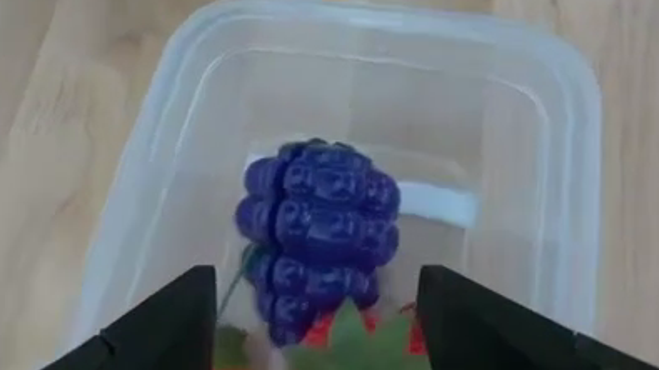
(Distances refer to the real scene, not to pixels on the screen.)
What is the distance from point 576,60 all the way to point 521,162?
0.168ft

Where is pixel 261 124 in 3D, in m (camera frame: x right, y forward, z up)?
(-0.027, 0.207, 0.023)

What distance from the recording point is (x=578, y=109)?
0.152 meters

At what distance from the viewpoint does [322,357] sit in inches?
5.29

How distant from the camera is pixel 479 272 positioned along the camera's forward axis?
18.5 centimetres

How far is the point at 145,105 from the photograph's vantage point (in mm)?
160

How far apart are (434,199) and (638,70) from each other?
90 millimetres

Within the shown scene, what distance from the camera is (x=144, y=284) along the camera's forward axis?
15.9 centimetres

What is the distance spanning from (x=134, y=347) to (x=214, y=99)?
0.398 feet

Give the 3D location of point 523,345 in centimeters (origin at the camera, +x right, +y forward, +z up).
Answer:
(2.5, 7.4, -2.1)

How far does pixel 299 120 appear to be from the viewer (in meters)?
0.206

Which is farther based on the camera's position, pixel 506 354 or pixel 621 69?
pixel 621 69

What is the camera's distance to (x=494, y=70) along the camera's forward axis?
16.7 cm

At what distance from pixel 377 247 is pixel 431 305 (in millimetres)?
48

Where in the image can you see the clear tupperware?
(402, 35)

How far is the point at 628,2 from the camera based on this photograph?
0.222 m

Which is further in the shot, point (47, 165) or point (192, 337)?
point (47, 165)

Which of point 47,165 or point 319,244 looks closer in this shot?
point 319,244
